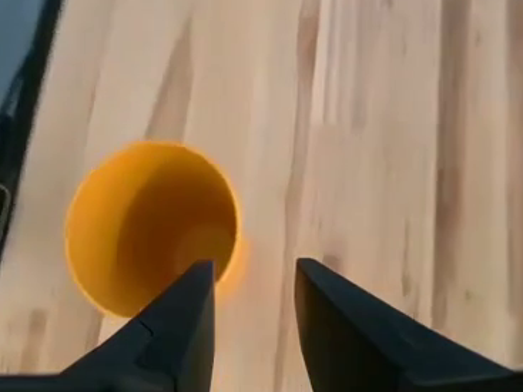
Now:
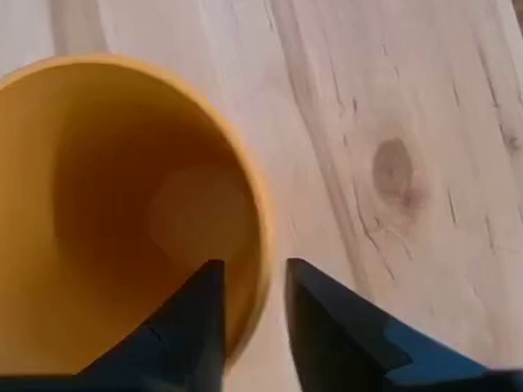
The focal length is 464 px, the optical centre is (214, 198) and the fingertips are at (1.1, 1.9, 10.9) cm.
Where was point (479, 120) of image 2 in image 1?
[391, 262]
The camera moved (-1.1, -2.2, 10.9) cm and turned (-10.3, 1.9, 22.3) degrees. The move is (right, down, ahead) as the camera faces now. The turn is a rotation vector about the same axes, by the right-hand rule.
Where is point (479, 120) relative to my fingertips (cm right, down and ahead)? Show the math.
Same point in image 1: (391, 262)
Lens distortion: small
Corrected for the turn = (391, 262) rotated by (10.3, -1.9, -22.3) degrees = (370, 112)
Disparity in x = 370 − 479 = -109 px
Pixels from centre = 370 − 214 = 156 px
Depth = (focal length × move right − pixels from centre × move ahead) ÷ disparity = (464 × (-1.1) − 156 × 10.9) ÷ (-109) = (-510.4 − 1700.4) ÷ (-109) = -2210.8 ÷ (-109) = 20.3 cm
Right of the camera = (x − centre x) × depth ÷ focal length = (479 − 214) × 20.3 ÷ 464 = 11.6 cm
Down from the camera = (y − centre y) × depth ÷ focal length = (120 − 198) × 20.3 ÷ 464 = -3.4 cm
Offset = (right, down, depth) − fingertips = (11.6, -3.4, 20.3) − (1.1, 1.9, 10.9) = (10.5, -5.3, 9.4) cm
Between the fingers? no
